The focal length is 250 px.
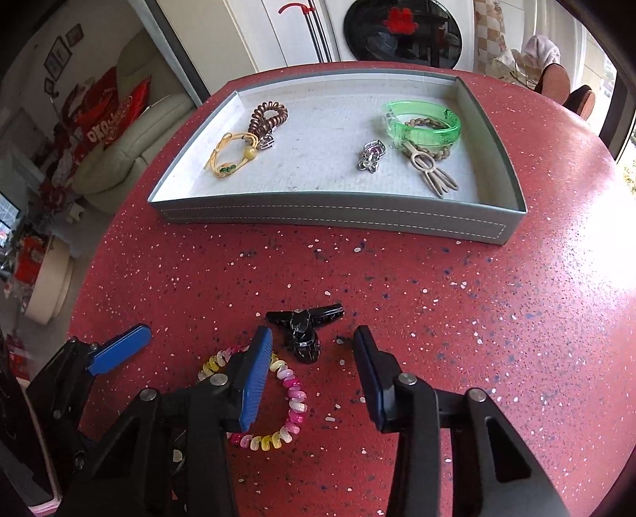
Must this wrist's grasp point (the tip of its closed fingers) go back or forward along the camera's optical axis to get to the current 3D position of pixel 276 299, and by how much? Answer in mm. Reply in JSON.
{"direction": "forward", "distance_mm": 21}

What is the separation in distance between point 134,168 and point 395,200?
1027 mm

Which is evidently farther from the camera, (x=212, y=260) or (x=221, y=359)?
(x=212, y=260)

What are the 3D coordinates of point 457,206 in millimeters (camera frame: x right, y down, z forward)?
(77, -34, 109)

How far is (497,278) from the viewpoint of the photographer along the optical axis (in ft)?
0.392

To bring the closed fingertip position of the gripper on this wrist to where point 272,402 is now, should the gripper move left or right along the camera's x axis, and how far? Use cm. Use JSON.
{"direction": "left", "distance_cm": 2.3}

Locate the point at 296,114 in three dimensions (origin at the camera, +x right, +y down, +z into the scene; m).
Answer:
(-0.017, -0.178, 0.235)

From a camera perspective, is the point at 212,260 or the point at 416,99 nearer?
the point at 212,260

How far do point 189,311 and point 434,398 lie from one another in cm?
16.4

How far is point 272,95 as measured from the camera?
25.8 centimetres

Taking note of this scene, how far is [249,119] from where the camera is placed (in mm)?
262

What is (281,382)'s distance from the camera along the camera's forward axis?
12.7 centimetres

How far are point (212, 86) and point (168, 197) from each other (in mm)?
938

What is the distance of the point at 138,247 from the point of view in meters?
0.219

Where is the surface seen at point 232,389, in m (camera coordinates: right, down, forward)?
(-0.027, 0.040, 0.073)

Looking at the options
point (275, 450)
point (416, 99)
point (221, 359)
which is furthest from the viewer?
point (416, 99)

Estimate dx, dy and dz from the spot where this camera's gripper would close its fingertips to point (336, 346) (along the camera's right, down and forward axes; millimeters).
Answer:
(12, 5, 0)

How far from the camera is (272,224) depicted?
6.96 inches

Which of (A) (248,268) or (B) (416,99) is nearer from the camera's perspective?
(A) (248,268)

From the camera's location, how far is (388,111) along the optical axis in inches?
7.03

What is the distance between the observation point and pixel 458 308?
0.393 feet

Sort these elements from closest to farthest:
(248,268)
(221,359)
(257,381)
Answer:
(257,381), (221,359), (248,268)

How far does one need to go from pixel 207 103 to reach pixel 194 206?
0.348m

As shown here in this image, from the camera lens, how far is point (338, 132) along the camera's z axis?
7.90 inches

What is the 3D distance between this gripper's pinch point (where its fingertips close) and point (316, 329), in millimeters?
8

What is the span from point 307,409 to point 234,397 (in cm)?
6.2

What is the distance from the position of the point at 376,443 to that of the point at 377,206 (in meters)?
0.128
